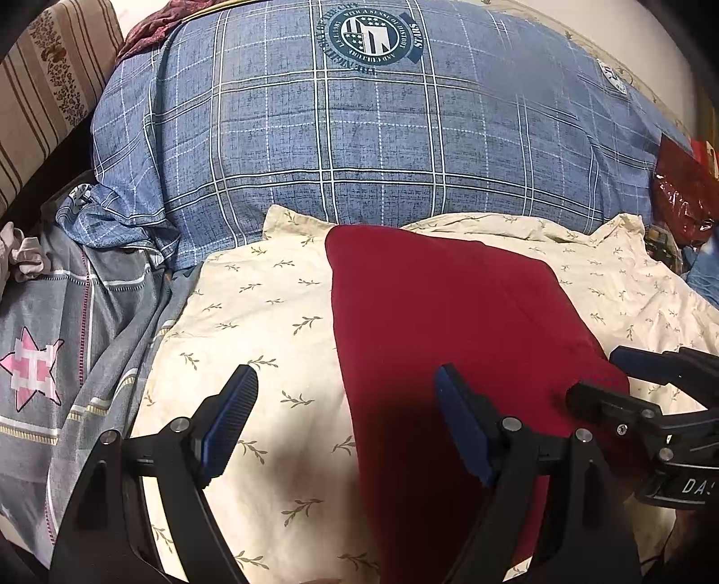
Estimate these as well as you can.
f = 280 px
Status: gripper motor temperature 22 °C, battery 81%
Operator: depth of point (227, 330)
(Unit: mm) Roughly is fine. Format: JSON
Robot: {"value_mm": 227}
Operator: Tell me the distance between the camera and the point at pixel (450, 315). (Unit: mm) Roughly is fine. Format: JSON
Robot: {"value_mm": 158}
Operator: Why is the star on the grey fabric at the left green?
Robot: The star is actually pink and white, not green.
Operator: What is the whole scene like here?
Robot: It looks like a cluttered fabric-covered surface, perhaps a bed, with a smooth dark red cloth lying on cream material printed with small leafy sprigs. A big bundle of blue plaid fabric runs along the back, and grey fabric with a pink star sits on the left. Black gripper parts reach in from the bottom and the right.
Operator: How far is the blue plaid duvet at pixel (360, 135) from me, looking through this camera? (Unit: mm) Roughly is fine. Format: JSON
Robot: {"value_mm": 325}
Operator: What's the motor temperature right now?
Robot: The gripper motor is at 22 °C.
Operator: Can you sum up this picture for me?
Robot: Black gripper jaws with dark blue pads reach over a dark red cloth lying on cream leaf-print fabric, with blue plaid fabric behind it.
Operator: Could you check which is nearer to the camera, point (189, 329) or point (500, 112)? Format: JSON
Robot: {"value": "point (189, 329)"}
